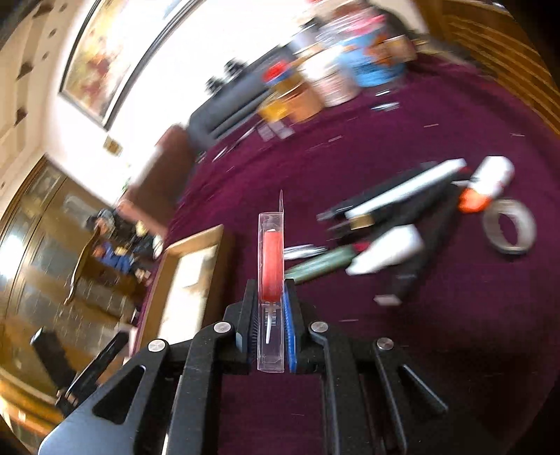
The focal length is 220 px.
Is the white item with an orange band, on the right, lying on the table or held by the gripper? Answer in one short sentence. It is lying on the table.
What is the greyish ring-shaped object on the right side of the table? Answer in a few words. A roll of tape
Judging from the image, how far is the point at (152, 211) from the shallow cardboard tray at (182, 276)? Roughly is fine. Tell me briefly. Roughly 1135 mm in a straight line.
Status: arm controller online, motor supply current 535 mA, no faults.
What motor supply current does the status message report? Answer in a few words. 535 mA
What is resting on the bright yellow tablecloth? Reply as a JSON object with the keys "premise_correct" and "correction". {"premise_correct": false, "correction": "The tablecloth is dark purple, not bright yellow."}
